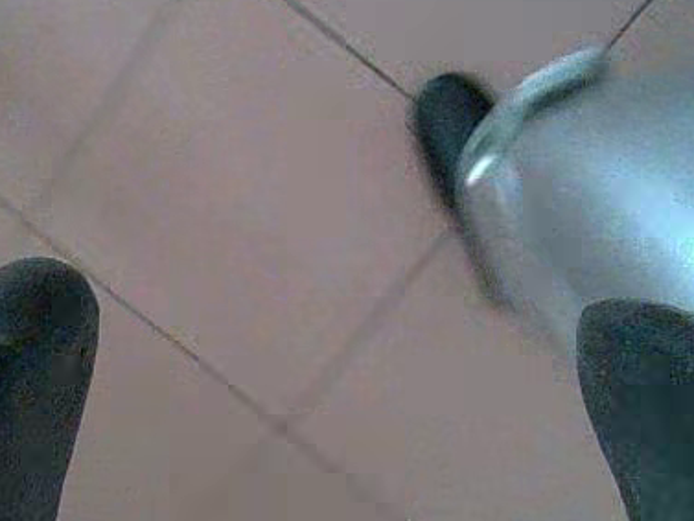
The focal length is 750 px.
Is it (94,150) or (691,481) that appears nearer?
(691,481)

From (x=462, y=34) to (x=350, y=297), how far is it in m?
0.23

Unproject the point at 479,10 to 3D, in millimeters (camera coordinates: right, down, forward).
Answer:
(102, -195, 590)

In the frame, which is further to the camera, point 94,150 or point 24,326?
point 94,150

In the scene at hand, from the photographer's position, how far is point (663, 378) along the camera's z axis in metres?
0.08

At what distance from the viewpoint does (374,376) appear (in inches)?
26.22

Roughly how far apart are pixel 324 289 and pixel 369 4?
0.783 ft

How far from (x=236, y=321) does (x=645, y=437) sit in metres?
0.60

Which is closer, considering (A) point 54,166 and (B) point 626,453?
(B) point 626,453

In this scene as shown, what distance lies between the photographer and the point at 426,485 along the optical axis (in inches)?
26.93

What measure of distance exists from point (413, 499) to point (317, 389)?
13.6 centimetres

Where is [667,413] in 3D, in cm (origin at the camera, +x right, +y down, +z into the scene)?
(3.4, 1.6, 8.3)

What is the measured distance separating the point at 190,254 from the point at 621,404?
1.947ft

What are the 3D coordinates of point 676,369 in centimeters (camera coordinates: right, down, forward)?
(3.5, 1.1, 8.1)

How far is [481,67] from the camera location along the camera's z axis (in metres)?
0.60

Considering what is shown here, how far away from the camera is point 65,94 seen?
63.9 cm

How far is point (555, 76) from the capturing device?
0.21 metres

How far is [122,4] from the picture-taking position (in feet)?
2.02

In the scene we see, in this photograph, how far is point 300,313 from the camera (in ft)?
2.17

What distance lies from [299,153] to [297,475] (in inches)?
11.82

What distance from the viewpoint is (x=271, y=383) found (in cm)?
67.9
